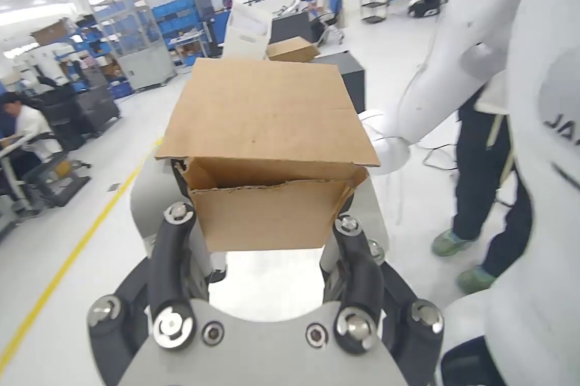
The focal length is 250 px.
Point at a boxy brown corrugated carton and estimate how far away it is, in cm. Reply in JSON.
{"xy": [274, 145], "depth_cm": 9.4}
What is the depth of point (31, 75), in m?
3.412
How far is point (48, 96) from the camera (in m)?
3.583
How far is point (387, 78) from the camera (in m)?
3.186
